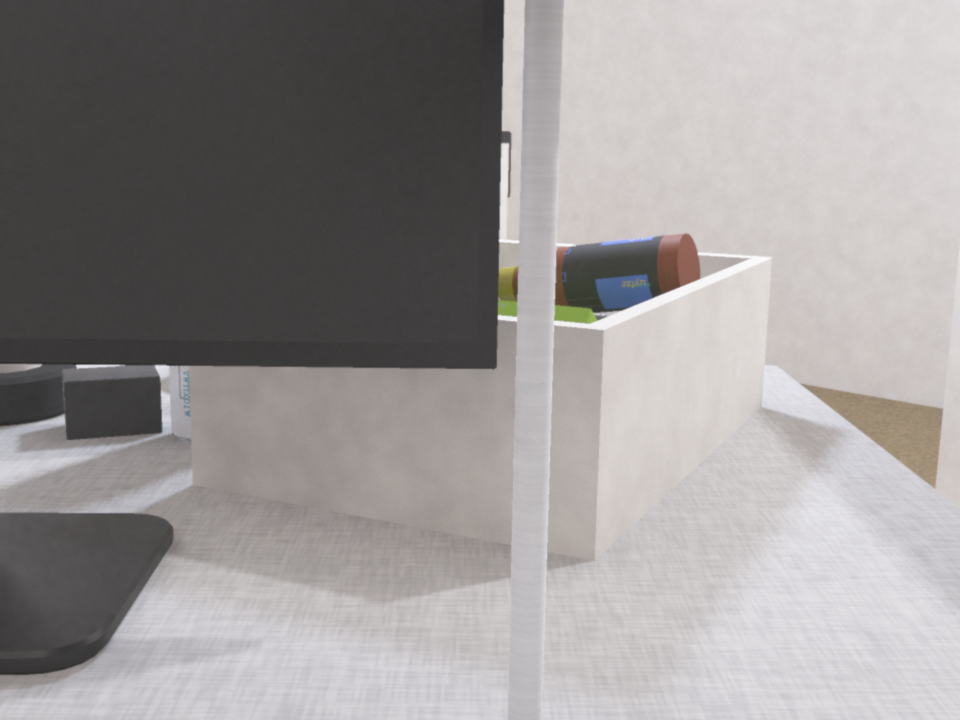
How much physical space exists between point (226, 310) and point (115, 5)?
136 mm

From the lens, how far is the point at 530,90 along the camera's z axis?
32.7cm

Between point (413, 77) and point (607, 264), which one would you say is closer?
point (413, 77)

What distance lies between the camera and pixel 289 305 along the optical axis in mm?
511

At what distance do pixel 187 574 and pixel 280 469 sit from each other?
0.117 metres

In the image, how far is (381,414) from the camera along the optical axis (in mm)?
632

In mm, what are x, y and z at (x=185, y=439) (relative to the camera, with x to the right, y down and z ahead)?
(-201, 54, 786)

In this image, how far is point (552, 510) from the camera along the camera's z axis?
59.6 cm

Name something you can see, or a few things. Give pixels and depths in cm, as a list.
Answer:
- bottle [616, 272]: 82.4 cm

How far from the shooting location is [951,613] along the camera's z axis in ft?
1.749

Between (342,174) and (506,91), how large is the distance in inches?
172.01

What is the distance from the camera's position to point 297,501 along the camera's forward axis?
2.192 feet

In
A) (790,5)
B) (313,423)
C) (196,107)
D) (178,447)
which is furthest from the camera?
(790,5)

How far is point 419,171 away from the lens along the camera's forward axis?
1.644 ft

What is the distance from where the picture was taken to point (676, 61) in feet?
13.716

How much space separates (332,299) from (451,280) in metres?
0.053

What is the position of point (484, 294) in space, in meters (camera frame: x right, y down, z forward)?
(0.002, -0.029, 0.513)

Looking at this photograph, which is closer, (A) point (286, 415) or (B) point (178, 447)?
(A) point (286, 415)
